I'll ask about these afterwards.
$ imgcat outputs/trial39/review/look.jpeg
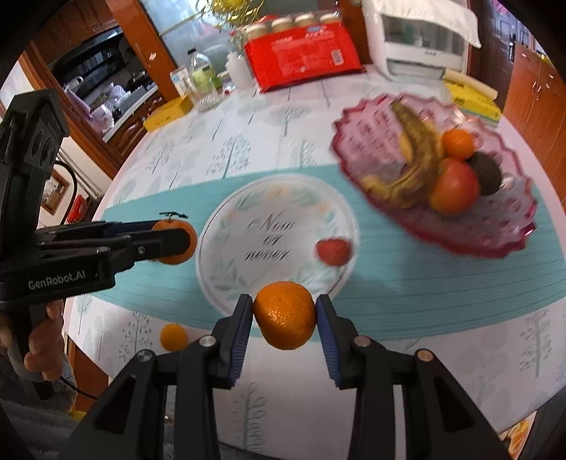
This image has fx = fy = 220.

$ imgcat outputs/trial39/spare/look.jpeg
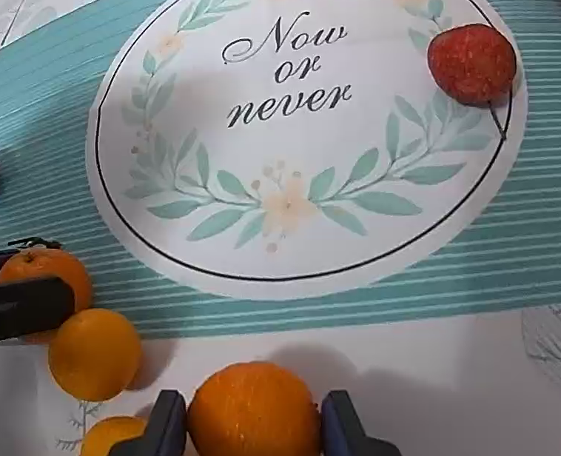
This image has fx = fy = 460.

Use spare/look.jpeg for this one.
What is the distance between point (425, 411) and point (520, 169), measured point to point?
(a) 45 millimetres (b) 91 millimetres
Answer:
(b) 91 millimetres
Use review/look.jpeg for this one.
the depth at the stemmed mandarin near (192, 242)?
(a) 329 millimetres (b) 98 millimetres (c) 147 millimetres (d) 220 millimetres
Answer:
(c) 147 millimetres
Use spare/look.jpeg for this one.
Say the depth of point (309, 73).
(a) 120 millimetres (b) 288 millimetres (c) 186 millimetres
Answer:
(c) 186 millimetres
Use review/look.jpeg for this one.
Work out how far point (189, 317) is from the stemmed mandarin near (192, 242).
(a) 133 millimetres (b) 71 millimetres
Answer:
(a) 133 millimetres
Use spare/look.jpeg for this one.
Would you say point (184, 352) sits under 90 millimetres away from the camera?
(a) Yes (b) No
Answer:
(b) No
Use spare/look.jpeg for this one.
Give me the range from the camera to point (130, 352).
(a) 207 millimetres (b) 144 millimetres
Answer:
(b) 144 millimetres
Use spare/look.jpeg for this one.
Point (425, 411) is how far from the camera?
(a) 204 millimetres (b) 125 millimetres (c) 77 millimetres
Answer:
(b) 125 millimetres
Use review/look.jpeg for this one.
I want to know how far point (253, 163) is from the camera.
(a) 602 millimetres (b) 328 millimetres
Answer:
(b) 328 millimetres
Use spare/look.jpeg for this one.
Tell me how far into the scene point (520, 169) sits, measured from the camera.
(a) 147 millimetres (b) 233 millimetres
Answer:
(a) 147 millimetres
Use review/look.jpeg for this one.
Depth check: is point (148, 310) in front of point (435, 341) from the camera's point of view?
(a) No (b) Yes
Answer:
(a) No
